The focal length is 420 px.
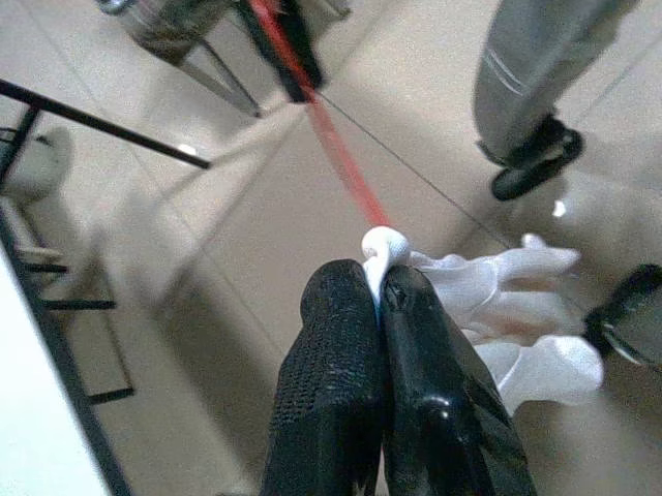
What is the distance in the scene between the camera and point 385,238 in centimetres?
8.8

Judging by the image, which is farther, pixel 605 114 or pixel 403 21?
pixel 403 21

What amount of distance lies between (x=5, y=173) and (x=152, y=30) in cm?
44.0

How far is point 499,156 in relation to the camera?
21.59 inches

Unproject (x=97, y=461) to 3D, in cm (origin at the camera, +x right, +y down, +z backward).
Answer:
(-17.3, 15.5, -30.3)

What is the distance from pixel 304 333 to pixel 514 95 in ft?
1.296

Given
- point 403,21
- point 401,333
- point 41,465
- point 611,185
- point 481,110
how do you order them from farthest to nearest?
point 403,21
point 611,185
point 481,110
point 41,465
point 401,333

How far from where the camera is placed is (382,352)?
67mm

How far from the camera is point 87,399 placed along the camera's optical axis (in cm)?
33.5

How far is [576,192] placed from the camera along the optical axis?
31.14 inches

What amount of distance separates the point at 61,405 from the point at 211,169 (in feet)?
3.245

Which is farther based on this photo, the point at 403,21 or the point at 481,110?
the point at 403,21

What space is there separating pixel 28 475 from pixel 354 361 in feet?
1.334

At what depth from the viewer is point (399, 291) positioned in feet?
0.248

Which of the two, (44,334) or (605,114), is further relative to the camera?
(605,114)

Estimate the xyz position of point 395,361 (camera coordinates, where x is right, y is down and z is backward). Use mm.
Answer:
(9, 17, -64)

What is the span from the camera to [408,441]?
2.26 inches

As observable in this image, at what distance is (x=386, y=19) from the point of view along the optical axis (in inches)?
40.74

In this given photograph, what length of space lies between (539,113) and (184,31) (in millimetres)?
792

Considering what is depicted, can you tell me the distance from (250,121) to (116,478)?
1.041m

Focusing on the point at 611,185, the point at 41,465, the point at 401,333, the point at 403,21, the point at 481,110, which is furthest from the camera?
the point at 403,21

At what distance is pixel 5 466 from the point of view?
35.3 cm

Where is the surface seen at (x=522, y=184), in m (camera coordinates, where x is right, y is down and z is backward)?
(0.372, -0.128, -0.818)
